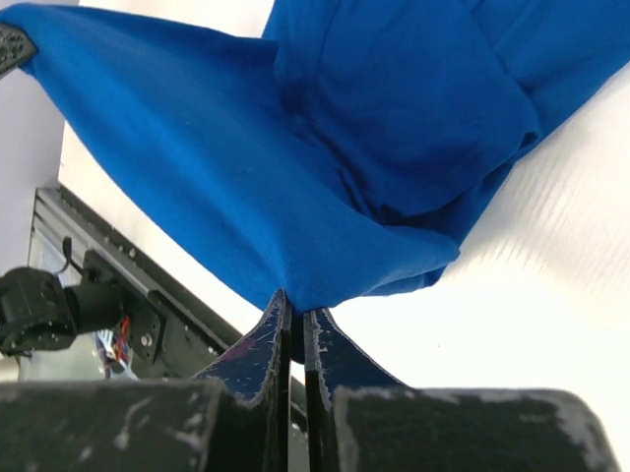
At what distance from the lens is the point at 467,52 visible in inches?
10.22

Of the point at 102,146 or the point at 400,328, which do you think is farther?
the point at 400,328

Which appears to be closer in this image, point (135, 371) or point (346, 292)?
point (346, 292)

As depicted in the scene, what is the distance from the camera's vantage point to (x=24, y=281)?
454mm

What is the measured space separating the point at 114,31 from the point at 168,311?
0.332 m

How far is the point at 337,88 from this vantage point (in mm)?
327

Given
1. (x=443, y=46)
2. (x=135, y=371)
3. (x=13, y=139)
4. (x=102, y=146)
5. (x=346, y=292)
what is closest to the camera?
(x=346, y=292)

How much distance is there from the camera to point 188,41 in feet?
0.861

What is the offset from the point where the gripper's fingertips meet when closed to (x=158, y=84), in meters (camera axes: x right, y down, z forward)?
(-0.067, -0.092, 0.047)

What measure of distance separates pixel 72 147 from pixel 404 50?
542 mm

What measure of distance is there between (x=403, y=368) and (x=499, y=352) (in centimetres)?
7.2

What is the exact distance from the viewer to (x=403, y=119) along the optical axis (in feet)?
0.959

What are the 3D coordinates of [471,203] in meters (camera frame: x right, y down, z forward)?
(0.098, -0.021, 0.268)

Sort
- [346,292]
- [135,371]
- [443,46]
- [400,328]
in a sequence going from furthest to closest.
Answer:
[135,371] > [400,328] > [443,46] > [346,292]

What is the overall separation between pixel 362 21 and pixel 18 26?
8.46 inches

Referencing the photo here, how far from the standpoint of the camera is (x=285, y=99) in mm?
341

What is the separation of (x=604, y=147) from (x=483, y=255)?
89 mm

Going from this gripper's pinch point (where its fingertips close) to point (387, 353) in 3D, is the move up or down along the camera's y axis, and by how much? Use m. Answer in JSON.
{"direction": "down", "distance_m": 0.067}

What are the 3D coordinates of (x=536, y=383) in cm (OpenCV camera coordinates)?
(13.5, 9.0, 25.8)

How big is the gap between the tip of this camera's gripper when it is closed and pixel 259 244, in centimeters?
2.4

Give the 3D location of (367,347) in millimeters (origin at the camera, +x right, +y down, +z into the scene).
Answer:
(41, 87, 331)

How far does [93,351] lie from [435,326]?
51.8 centimetres

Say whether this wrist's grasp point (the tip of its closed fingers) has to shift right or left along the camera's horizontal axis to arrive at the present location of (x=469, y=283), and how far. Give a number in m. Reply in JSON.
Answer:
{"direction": "right", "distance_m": 0.106}

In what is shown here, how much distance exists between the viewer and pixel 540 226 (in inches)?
9.92

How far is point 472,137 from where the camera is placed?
25.7 cm

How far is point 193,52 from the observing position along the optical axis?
264 millimetres

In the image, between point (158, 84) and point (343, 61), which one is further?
point (343, 61)
